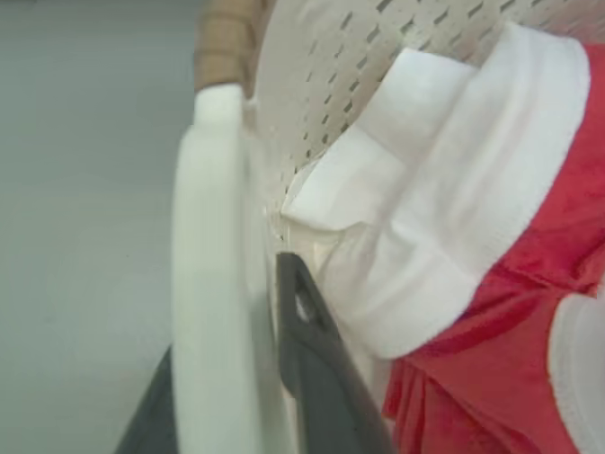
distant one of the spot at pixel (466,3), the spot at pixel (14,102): The spot at pixel (14,102)
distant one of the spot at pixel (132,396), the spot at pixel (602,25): The spot at pixel (132,396)
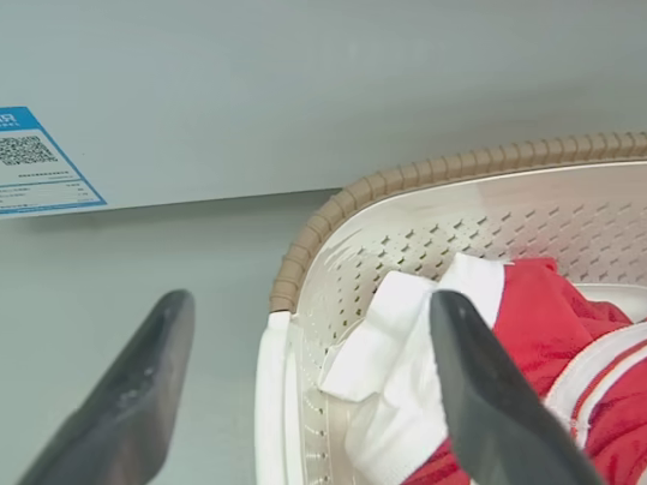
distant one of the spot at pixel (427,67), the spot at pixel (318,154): The spot at pixel (318,154)
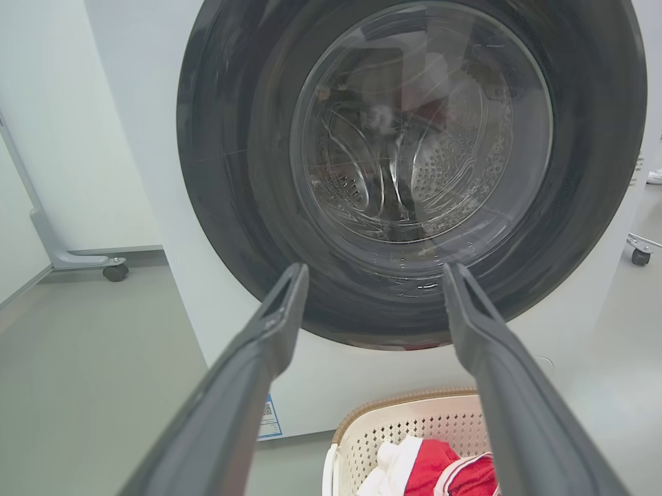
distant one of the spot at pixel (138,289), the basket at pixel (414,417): The spot at pixel (138,289)
